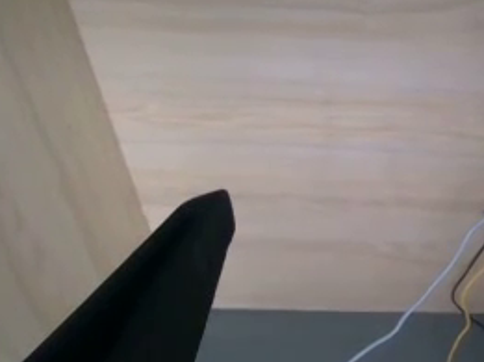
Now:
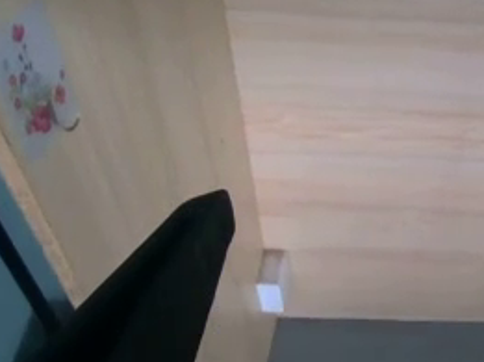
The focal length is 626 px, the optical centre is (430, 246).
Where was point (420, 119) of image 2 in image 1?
[282, 106]
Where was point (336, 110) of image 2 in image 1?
[198, 97]
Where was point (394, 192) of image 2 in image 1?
[271, 179]
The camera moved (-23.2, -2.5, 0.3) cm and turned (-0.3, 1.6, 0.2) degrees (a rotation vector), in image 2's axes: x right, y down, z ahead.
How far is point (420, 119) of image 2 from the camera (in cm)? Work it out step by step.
In image 1: (282, 106)
Lens distortion: small
Without the rotation = (282, 106) rotated by (0.3, -1.6, -0.2) degrees = (263, 102)
Parallax in x = 263 − 420 = -157 px
Pixels from centre = 263 − 430 = -167 px
Depth = (focal length × move right − pixels from centre × move ahead) ÷ parallax = (626 × (-23.2) − (-167) × 0.3) ÷ (-157) = (-14523.2 − (-50.1)) ÷ (-157) = -14473.1 ÷ (-157) = 92.2 cm
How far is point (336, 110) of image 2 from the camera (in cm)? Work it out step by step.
In image 1: (198, 97)
Lens distortion: small
Without the rotation = (198, 97) rotated by (0.3, -1.6, -0.2) degrees = (177, 93)
Parallax in x = 177 − 336 = -159 px
Pixels from centre = 177 − 430 = -253 px
Depth = (focal length × move right − pixels from centre × move ahead) ÷ parallax = (626 × (-23.2) − (-253) × 0.3) ÷ (-159) = (-14523.2 − (-75.9)) ÷ (-159) = -14447.3 ÷ (-159) = 90.9 cm
